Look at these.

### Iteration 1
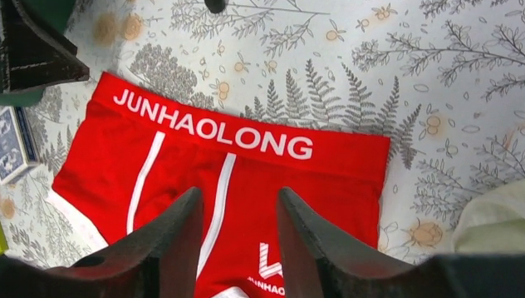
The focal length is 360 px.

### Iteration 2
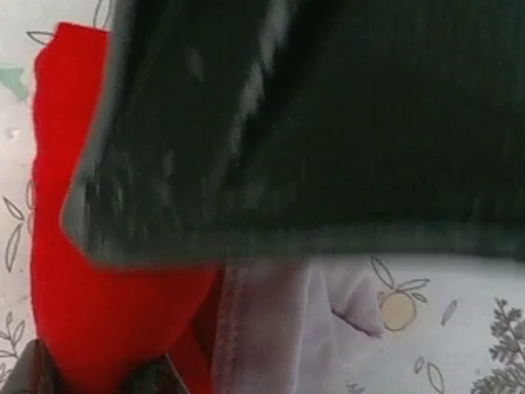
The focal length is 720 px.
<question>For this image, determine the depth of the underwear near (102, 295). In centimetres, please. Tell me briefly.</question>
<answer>Roughly 12.3 cm from the viewpoint.</answer>
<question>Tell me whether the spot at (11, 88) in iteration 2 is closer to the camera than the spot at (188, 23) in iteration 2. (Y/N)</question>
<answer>N</answer>
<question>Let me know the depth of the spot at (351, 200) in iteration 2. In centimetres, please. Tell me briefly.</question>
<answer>It's roughly 8.5 cm from the lens.</answer>
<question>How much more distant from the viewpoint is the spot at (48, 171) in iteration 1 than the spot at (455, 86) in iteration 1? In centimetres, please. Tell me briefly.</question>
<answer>17.2 cm, approximately.</answer>
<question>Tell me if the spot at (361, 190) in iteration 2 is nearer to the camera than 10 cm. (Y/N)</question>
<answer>Y</answer>
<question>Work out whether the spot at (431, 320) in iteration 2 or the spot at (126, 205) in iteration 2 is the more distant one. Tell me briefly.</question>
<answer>The spot at (431, 320) in iteration 2, it's more distant.</answer>
